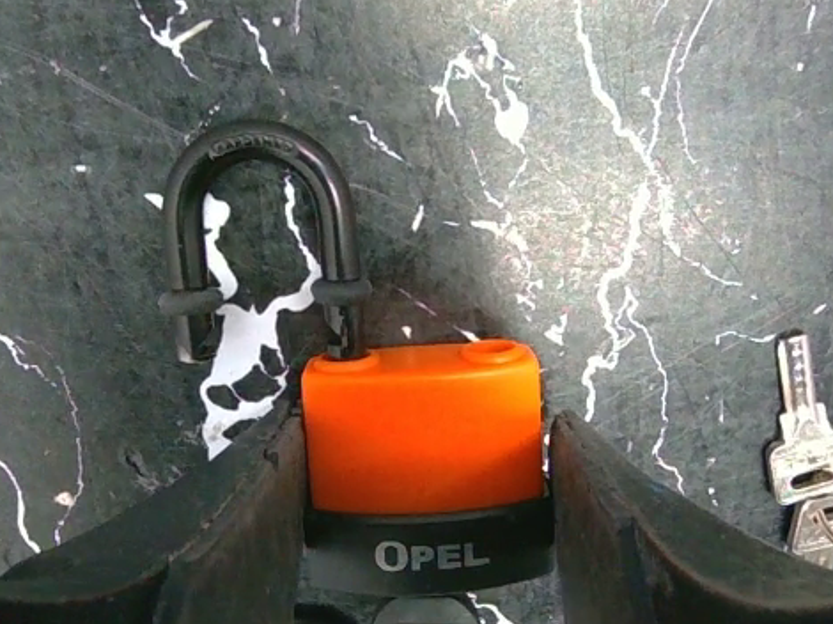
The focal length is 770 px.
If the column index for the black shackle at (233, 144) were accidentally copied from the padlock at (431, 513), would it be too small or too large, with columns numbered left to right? too large
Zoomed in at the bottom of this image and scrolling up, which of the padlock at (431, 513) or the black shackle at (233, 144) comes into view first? the padlock
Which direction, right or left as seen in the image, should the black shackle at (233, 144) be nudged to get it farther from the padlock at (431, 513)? left
